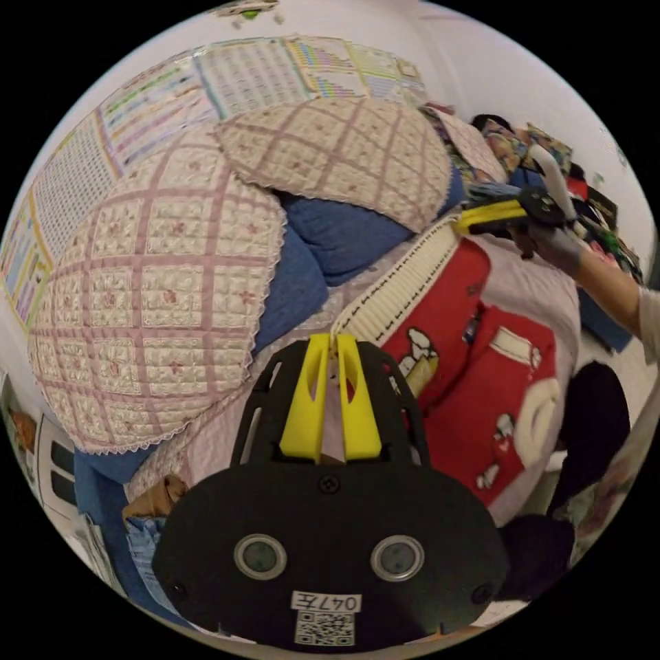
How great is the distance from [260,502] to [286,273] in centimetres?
50.4

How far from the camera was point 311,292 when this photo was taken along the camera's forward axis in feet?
1.81

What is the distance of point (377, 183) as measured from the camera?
0.52 metres

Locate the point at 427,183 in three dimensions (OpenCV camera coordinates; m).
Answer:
(0.407, -0.636, 0.609)

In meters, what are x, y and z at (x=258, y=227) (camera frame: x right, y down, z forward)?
(-0.185, -0.272, 0.427)

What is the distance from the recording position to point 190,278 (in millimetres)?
360

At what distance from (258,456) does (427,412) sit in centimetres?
35.8

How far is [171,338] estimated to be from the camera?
1.167 ft

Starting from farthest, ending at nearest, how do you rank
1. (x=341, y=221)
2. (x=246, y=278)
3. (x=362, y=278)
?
1. (x=362, y=278)
2. (x=341, y=221)
3. (x=246, y=278)

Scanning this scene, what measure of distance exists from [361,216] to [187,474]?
2.992 feet

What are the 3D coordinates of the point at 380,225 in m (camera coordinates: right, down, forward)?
(0.163, -0.361, 0.573)

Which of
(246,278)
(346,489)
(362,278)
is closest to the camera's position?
(346,489)

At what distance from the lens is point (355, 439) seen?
65mm

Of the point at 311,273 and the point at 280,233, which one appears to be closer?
the point at 280,233

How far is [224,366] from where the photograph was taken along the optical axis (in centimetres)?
43.8

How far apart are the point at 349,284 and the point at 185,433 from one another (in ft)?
2.36

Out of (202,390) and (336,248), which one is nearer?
(202,390)

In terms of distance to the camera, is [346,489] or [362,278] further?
[362,278]

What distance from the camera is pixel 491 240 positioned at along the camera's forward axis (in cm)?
58.4

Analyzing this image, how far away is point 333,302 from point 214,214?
428mm

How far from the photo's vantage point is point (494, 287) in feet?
1.50

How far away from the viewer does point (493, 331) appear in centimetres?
37.0

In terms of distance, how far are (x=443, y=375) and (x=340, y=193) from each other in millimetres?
566
